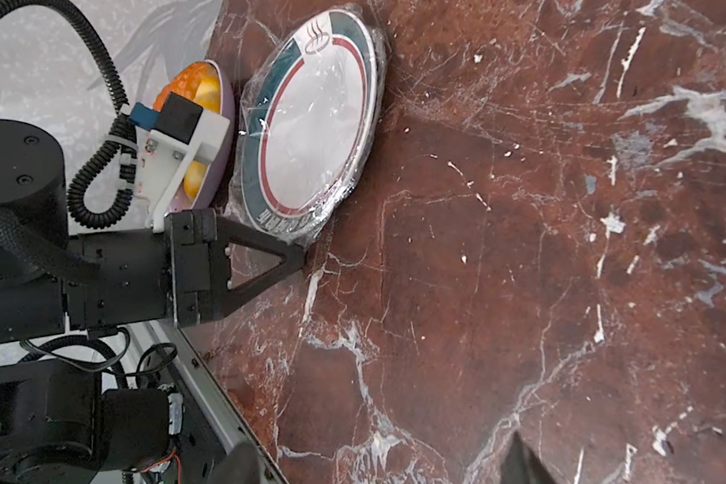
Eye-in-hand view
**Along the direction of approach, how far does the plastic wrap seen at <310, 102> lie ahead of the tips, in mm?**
350mm

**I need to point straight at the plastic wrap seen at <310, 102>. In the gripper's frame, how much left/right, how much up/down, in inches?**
2.3in to the left, 2.0in down

